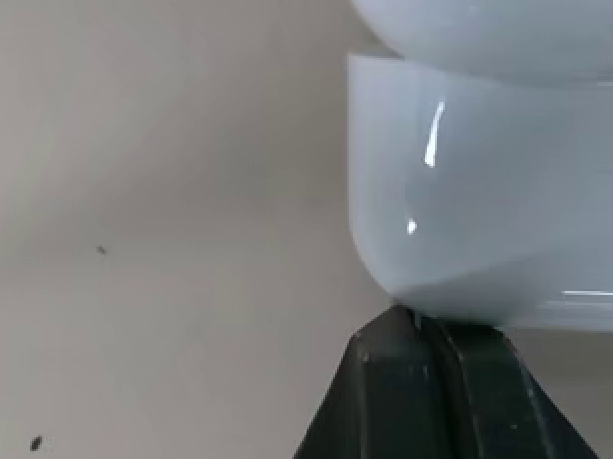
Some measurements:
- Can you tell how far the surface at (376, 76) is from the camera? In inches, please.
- 3.1in
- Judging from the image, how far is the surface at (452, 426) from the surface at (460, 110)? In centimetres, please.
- 3.0cm
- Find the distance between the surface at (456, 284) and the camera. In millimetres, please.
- 81mm
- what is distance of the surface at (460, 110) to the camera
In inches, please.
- 3.0in
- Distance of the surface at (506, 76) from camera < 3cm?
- no
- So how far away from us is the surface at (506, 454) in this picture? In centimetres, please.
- 6.4cm
